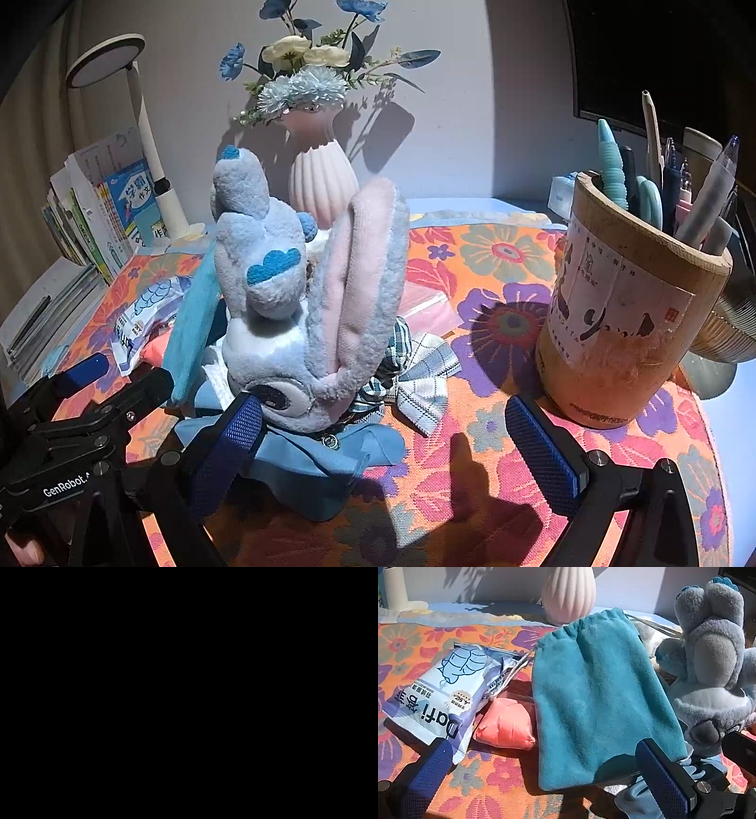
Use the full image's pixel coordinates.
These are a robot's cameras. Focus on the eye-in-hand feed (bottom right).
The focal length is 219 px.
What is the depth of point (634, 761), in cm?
11.6
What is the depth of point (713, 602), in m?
0.103
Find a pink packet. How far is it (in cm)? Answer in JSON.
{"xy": [506, 723], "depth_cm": 15.0}
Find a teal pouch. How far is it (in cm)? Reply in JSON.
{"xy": [595, 698], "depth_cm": 13.8}
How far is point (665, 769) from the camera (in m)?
0.075
